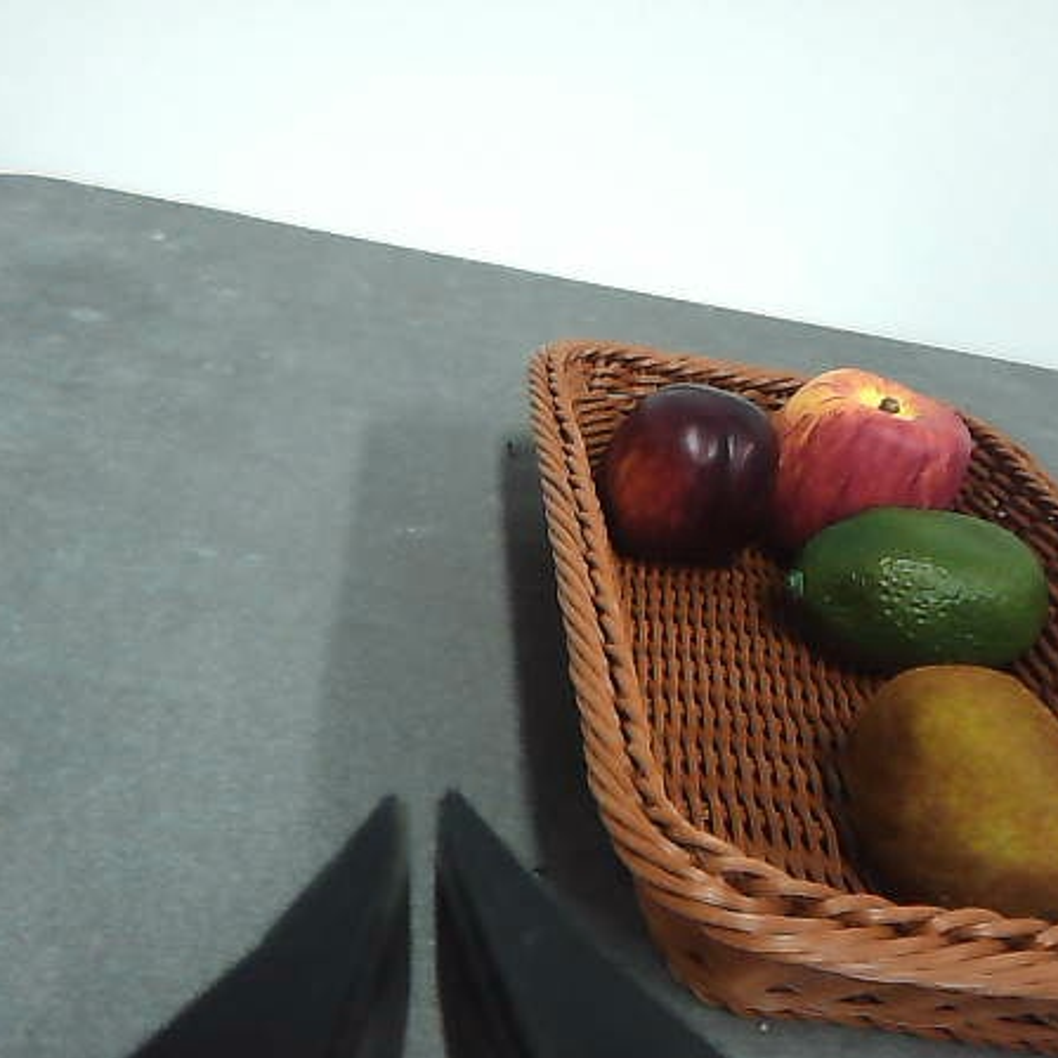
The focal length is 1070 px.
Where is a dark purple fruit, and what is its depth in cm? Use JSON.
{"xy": [686, 468], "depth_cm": 36.7}
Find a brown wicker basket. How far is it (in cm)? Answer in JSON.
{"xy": [761, 912], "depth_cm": 19.9}
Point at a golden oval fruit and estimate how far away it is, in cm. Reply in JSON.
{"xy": [981, 787], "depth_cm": 25.2}
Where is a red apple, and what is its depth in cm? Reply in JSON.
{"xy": [865, 449], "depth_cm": 37.2}
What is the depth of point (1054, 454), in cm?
60.6
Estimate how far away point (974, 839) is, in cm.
24.6
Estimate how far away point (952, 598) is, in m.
0.33
